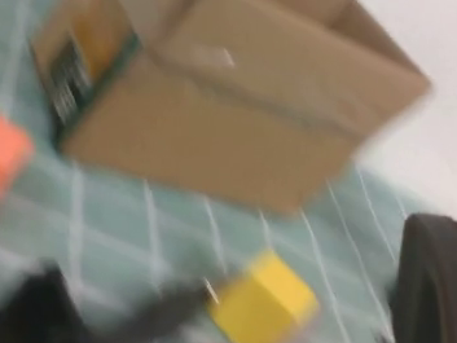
[INFO] grip width for the yellow block (centimeters): 4.9
[INFO] the yellow block depth (centimeters): 39.3
